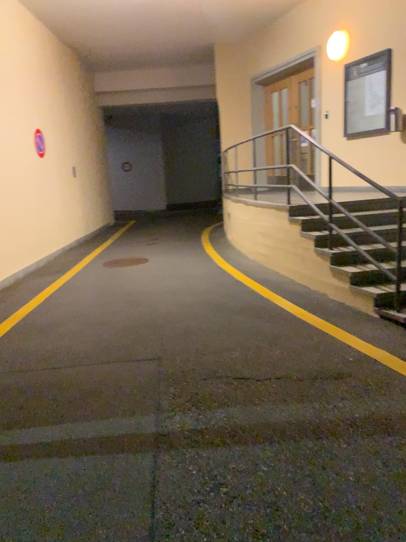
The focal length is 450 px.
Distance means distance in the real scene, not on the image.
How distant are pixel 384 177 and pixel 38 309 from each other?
3858mm

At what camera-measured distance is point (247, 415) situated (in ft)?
8.82

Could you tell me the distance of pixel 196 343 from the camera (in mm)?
3738

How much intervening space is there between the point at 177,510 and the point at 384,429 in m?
1.23

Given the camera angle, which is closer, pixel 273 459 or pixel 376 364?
pixel 273 459

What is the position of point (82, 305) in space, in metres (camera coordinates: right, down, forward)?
(-1.30, 0.43, 4.92)

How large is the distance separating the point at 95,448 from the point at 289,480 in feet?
3.42

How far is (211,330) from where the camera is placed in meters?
4.01

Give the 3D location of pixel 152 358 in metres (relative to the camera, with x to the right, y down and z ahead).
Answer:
(-0.39, 0.72, 3.50)

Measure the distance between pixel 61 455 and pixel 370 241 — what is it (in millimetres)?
3687

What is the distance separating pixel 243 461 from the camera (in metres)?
2.29

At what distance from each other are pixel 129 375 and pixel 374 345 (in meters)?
1.90

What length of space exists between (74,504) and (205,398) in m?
1.04

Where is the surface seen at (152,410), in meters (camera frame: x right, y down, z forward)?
(-0.31, 0.90, 2.78)

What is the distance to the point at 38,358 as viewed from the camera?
3.60 metres

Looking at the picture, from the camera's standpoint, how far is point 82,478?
2234 mm

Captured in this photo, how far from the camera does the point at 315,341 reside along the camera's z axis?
144 inches

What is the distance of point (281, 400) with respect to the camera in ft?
9.27

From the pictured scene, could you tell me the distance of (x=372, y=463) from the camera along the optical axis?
7.27 feet
